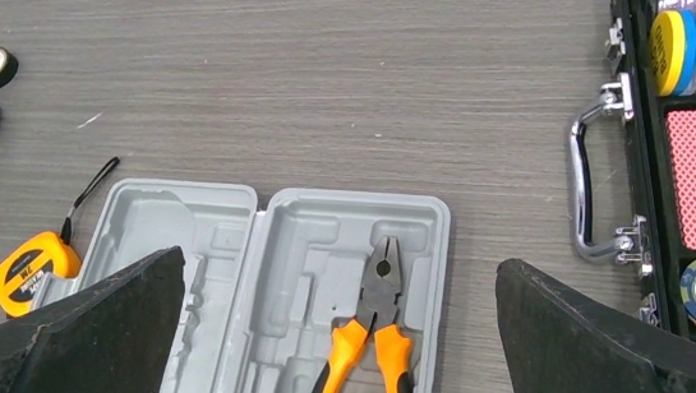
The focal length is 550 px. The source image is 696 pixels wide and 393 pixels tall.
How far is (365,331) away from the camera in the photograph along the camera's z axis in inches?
12.60

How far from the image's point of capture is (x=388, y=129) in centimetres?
40.0

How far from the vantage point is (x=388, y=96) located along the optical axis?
0.41 m

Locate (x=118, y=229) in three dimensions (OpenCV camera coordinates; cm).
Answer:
(-17.0, 2.4, 40.8)

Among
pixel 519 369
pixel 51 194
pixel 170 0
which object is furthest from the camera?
pixel 170 0

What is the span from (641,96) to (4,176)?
1.615 ft

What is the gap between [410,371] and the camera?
0.31 meters

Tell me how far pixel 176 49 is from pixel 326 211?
0.23 meters

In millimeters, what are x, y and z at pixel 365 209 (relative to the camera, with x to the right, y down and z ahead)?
(12, 9, 363)

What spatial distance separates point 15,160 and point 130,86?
0.12 meters

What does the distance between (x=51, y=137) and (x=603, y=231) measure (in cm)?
44.2

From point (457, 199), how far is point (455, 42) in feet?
0.43

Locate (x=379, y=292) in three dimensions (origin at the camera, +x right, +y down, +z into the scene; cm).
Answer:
(1.9, 5.8, 32.8)

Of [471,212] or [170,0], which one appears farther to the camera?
[170,0]

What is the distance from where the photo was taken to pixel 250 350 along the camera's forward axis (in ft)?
1.10

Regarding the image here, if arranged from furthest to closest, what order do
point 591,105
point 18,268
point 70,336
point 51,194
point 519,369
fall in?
1. point 51,194
2. point 18,268
3. point 591,105
4. point 519,369
5. point 70,336

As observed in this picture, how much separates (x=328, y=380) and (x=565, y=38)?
288 millimetres

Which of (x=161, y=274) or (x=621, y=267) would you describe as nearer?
(x=161, y=274)

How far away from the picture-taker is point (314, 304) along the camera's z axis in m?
0.34

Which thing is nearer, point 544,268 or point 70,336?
point 70,336

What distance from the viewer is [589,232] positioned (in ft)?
1.08

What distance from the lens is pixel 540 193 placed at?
354 millimetres

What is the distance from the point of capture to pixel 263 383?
12.84 inches
